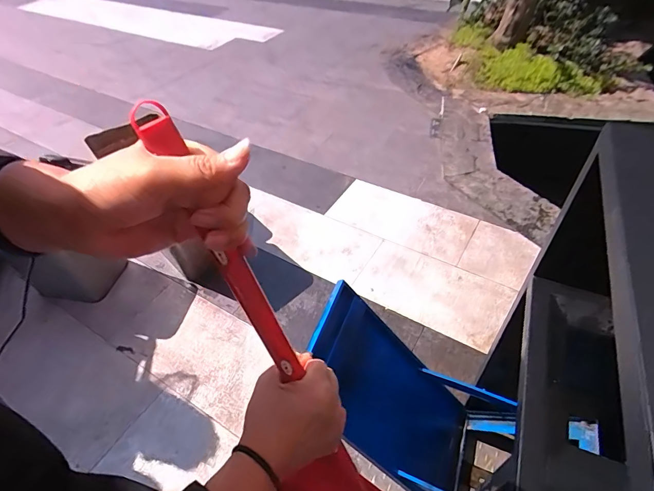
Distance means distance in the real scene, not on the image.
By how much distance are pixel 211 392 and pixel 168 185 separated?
3.503ft

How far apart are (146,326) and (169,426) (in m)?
0.376

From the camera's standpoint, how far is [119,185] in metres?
0.228

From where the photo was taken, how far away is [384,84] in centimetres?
249.9

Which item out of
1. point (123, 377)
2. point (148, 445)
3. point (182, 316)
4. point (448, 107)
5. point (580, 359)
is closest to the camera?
point (580, 359)

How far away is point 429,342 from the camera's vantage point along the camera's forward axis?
1249 mm

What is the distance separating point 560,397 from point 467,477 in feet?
1.043

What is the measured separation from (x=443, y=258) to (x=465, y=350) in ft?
1.424

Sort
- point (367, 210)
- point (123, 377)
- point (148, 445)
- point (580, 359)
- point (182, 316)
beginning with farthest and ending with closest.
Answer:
point (367, 210) > point (182, 316) > point (123, 377) > point (148, 445) > point (580, 359)

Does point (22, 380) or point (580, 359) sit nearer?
point (580, 359)

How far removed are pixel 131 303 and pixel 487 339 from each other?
125.0 cm

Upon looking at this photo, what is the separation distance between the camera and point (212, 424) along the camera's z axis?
109.2 centimetres

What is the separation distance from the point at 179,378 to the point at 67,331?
46.7cm

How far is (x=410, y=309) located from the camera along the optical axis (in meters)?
1.354

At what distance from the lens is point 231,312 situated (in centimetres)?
134.5

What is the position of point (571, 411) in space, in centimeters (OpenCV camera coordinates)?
(56.7, 38.5, 88.9)

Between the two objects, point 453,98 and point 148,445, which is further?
point 453,98

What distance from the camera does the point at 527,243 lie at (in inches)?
60.61

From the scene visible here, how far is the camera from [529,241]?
1547 mm

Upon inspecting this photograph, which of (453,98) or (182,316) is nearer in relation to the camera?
(182,316)

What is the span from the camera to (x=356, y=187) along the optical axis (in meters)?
1.797

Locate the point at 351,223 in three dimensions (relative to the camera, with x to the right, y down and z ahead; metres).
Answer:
(0.110, -0.099, 1.691)

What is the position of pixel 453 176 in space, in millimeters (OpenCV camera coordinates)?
(590, -320, 1783)
